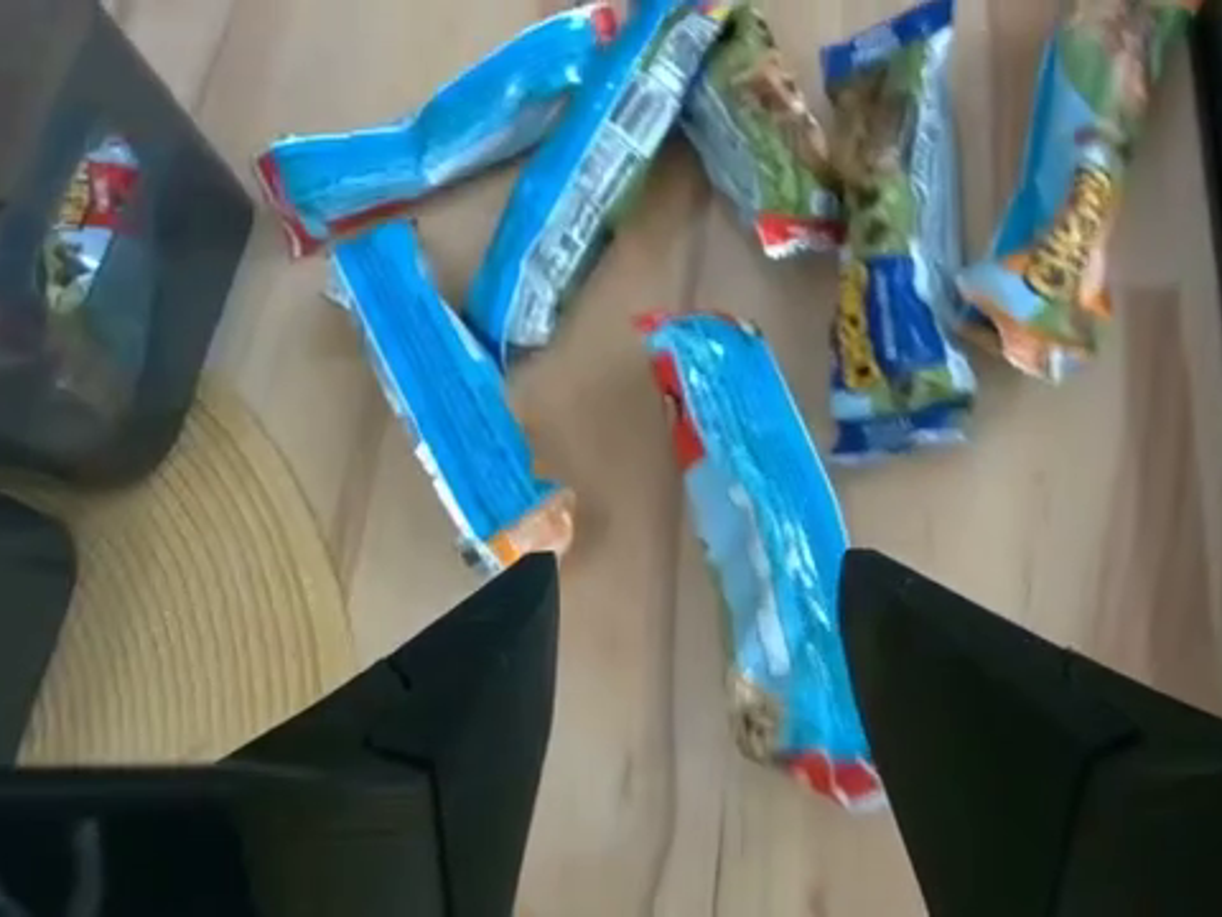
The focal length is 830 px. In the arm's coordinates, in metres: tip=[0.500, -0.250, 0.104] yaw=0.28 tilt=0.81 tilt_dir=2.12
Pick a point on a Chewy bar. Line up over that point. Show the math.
Chewy bar: at (507, 508)
Where the gripper would land: (782, 680)
Gap right in the image ~ -0.066 m
Gap up in the image ~ 0.046 m
Image right, in the arm's axes = (cos(yaw), sin(yaw)) = (cos(0.28), sin(0.28)) = (0.961, 0.276)
Image up, in the arm's axes = (-sin(yaw), cos(yaw)) = (-0.276, 0.961)
Move = gap right * image right + gap up * image up = -0.066 * (0.961, 0.276) + 0.046 * (-0.276, 0.961) = (-0.076, 0.026) m
Goal = tip + move = (0.500, -0.250) + (-0.076, 0.026) = (0.424, -0.224) m
Distance to move = sqrt((-0.076)**2 + 0.026**2) = 0.080 m
Lined up before moving (within 0.02 m)? 0.080 >= 0.02, so no
